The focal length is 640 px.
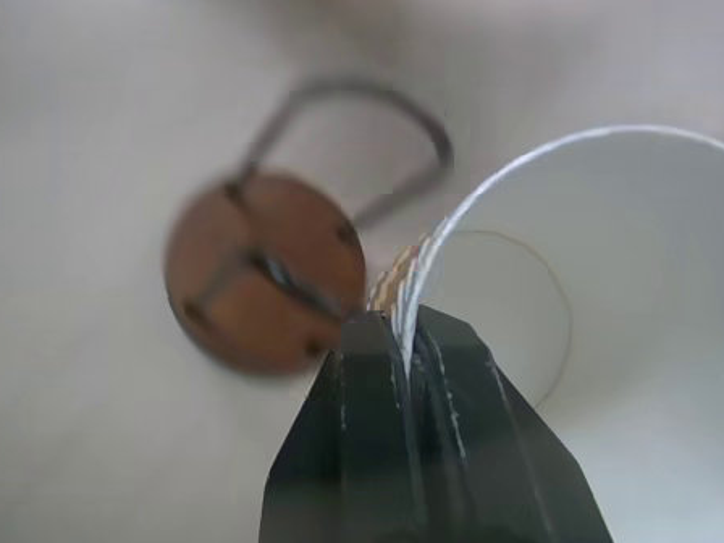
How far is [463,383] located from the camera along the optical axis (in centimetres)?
7.1

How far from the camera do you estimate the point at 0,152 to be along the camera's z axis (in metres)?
0.288

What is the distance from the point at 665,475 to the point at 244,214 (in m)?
0.240

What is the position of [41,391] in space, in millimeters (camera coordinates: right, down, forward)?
(-143, 54, 276)

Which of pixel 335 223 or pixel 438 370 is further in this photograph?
pixel 335 223

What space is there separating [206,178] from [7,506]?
175 millimetres

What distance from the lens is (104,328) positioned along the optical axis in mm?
291

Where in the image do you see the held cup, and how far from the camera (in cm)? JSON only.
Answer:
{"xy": [648, 419], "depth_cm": 13.7}

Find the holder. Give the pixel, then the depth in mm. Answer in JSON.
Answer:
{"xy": [264, 273], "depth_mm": 322}

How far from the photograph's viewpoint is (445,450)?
6.6 cm

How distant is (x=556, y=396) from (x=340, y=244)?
19.9 cm

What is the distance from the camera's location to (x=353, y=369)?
0.073 metres

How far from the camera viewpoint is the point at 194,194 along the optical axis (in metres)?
0.318

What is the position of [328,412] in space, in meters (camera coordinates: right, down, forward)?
(-0.004, 0.016, 0.071)

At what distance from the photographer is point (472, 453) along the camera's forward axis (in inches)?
2.54

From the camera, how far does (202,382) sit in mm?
304
